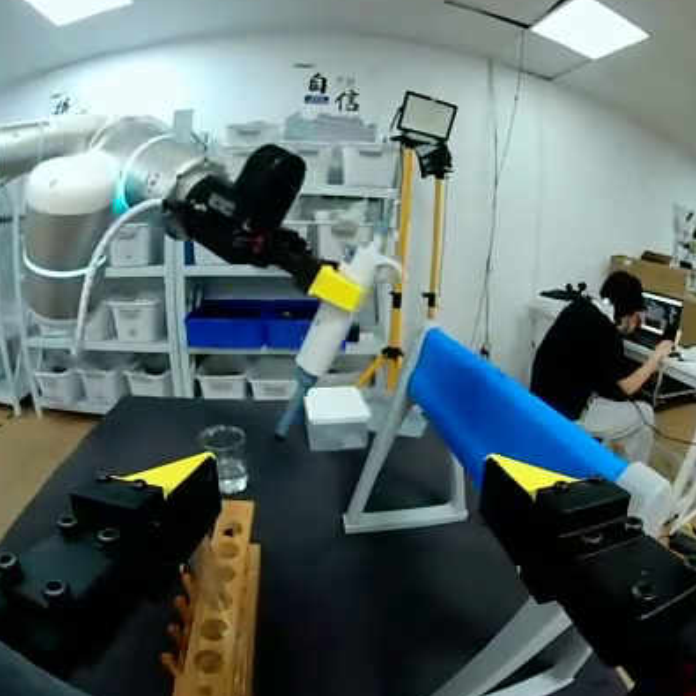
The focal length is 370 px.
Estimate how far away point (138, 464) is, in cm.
50.8
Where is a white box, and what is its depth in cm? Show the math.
Location: (335, 411)
Edges: (307, 419), (369, 419)
Size in pixels = 369 - 307 = 62 px
Physical size ≈ 10.2 cm
Depth = focal length · physical size / size in pixels = 370 · 10.2 / 62 = 60.9 cm
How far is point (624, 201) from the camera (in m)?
2.597
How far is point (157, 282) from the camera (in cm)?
207.6
